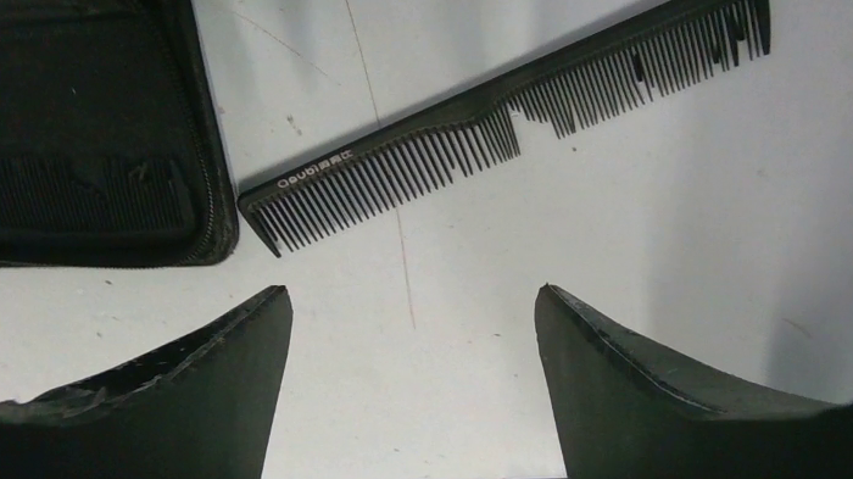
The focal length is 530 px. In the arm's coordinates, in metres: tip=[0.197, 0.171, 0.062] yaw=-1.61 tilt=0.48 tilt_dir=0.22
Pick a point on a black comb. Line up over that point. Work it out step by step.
Black comb: at (689, 38)
Going straight down, the gripper lands at: (432, 227)
Offset right in the picture ≈ 0.079 m
Offset up in the picture ≈ 0.068 m
Picture right, in the arm's axes = (cos(yaw), sin(yaw)) = (cos(-1.61), sin(-1.61)) = (-0.039, -0.999)
Picture up, in the arm's axes = (-sin(yaw), cos(yaw)) = (0.999, -0.039)
Move = offset right · picture right + offset up · picture up = 0.079 · (-0.039, -0.999) + 0.068 · (0.999, -0.039) = (0.065, -0.082) m
Goal = tip + move = (0.197, 0.171) + (0.065, -0.082) = (0.262, 0.089) m
Length of the move = √(0.065² + (-0.082)²) = 0.105 m
Lined up to begin with (within 0.02 m)? 0.105 ≥ 0.02, so no
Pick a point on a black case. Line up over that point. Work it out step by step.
Black case: at (60, 166)
Going straight down, the gripper lands at: (432, 227)
Offset right in the picture ≈ -0.135 m
Offset up in the picture ≈ 0.024 m
Picture right, in the arm's axes = (cos(yaw), sin(yaw)) = (cos(-1.61), sin(-1.61)) = (-0.039, -0.999)
Picture up, in the arm's axes = (-sin(yaw), cos(yaw)) = (0.999, -0.039)
Move = offset right · picture right + offset up · picture up = -0.135 · (-0.039, -0.999) + 0.024 · (0.999, -0.039) = (0.029, 0.134) m
Goal = tip + move = (0.197, 0.171) + (0.029, 0.134) = (0.226, 0.305) m
Length of the move = √(0.029² + 0.134²) = 0.137 m
Lined up to begin with (within 0.02 m)? 0.137 ≥ 0.02, so no
